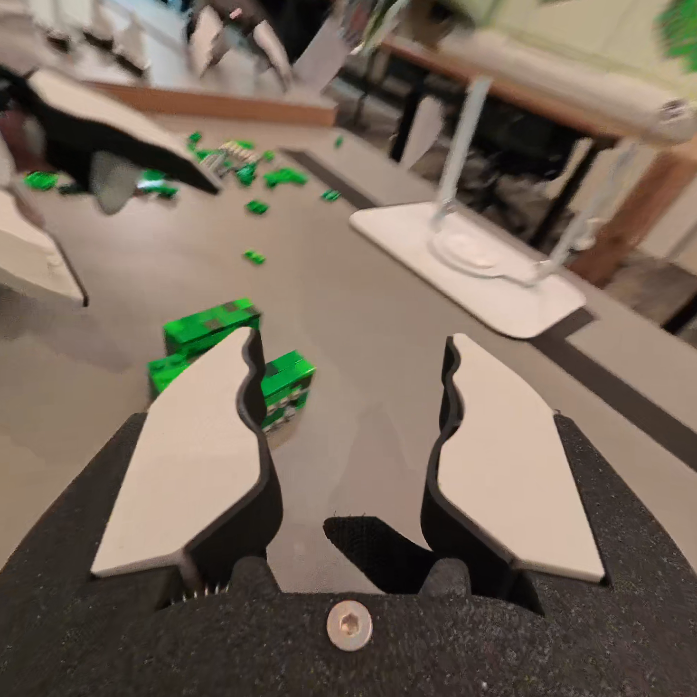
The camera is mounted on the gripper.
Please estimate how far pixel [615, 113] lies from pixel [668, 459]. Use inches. 9.3
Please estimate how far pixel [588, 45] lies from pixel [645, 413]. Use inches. 10.4
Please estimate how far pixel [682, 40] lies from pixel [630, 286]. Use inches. 104.9
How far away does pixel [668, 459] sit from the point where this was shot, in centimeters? 25.2
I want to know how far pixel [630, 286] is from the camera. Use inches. 93.9
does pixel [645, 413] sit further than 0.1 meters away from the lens yes
